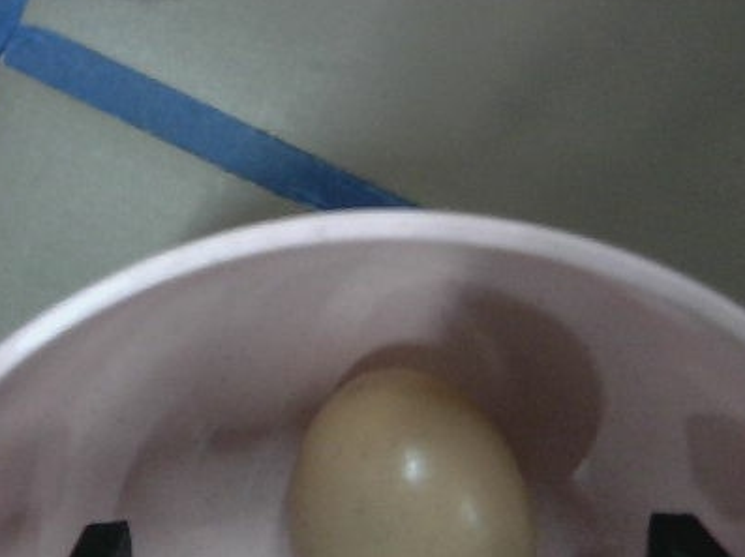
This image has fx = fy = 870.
In this image, the pink bowl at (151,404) sits on the gripper's left.
The vertical component of the pink bowl's offset from the gripper axis, in the wrist image, is 27 millimetres up.
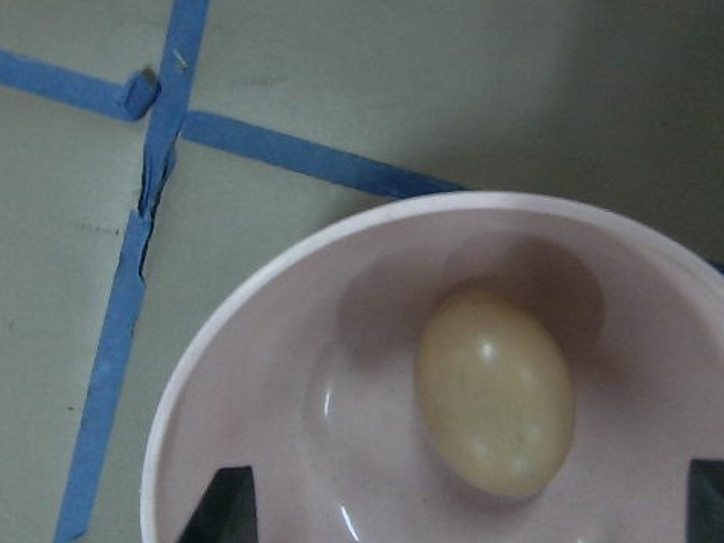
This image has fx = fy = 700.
In this image, the pink bowl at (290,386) sits on the gripper's left.
The vertical component of the pink bowl's offset from the gripper axis, in the wrist image, is 12 millimetres up.
